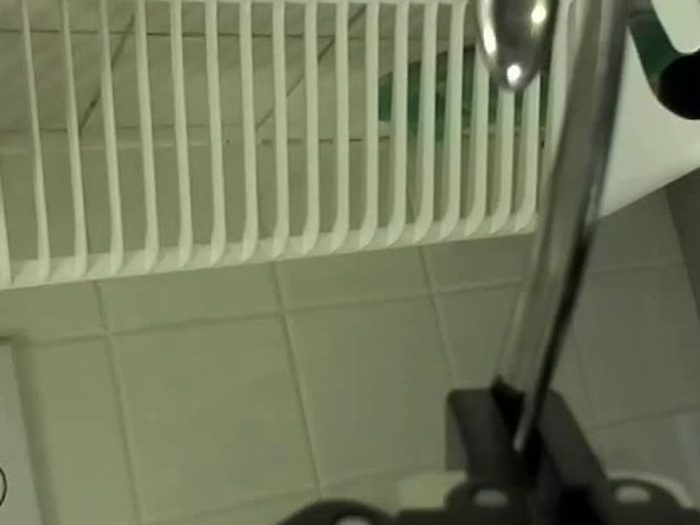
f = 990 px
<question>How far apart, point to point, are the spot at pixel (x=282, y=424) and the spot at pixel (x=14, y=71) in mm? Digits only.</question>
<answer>273</answer>
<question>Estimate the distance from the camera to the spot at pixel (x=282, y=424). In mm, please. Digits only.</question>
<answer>598</answer>
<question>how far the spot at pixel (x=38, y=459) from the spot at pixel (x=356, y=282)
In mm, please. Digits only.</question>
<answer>232</answer>
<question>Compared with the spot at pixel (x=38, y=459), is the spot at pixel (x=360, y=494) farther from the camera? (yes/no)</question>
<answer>yes</answer>
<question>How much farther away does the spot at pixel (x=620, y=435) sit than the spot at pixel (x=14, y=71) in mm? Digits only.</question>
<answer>296</answer>
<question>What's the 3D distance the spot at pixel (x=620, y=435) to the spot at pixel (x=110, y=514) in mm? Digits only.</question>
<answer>375</answer>
